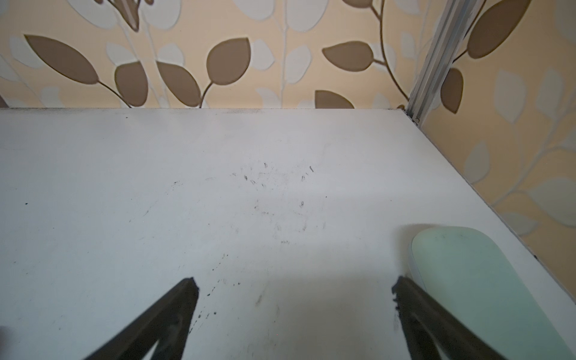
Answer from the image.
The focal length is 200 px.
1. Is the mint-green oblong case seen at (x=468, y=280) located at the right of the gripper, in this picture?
yes
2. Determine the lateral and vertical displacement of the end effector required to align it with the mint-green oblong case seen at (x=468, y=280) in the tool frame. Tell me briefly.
Go 133 mm to the right and 49 mm down.
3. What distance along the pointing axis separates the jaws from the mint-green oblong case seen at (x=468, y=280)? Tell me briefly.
Still 40 mm.
